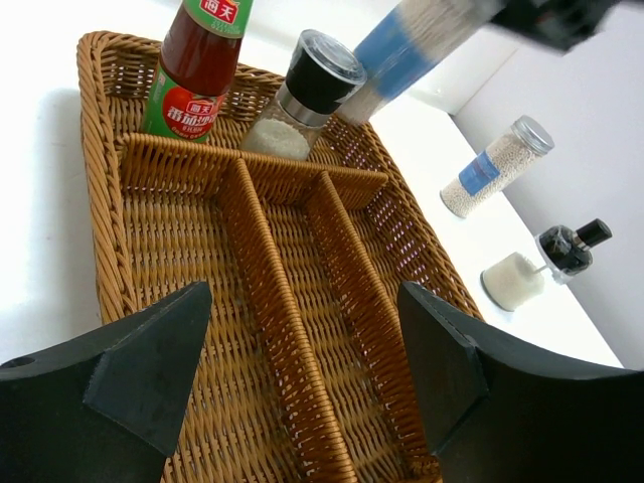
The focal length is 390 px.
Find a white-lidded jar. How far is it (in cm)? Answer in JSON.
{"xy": [526, 141], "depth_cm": 48.6}
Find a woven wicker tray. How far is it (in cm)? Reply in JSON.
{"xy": [305, 249], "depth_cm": 35.9}
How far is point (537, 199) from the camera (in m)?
0.738
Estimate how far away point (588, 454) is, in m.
0.050
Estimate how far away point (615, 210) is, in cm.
63.9
